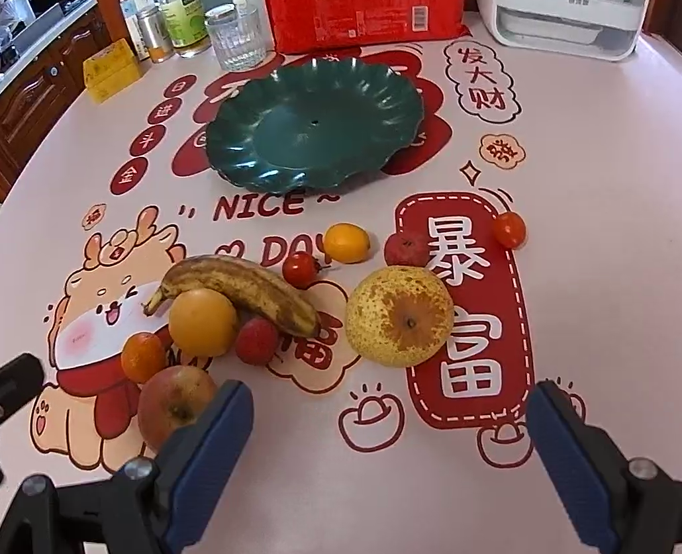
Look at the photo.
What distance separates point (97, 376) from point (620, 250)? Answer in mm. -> 485 mm.
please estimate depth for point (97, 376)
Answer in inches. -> 12.2 in.
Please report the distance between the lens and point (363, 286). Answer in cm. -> 25.9 cm.
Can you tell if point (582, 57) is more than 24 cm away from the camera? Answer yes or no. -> Yes.
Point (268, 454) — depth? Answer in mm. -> 260 mm.
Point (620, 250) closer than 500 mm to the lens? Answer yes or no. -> Yes.
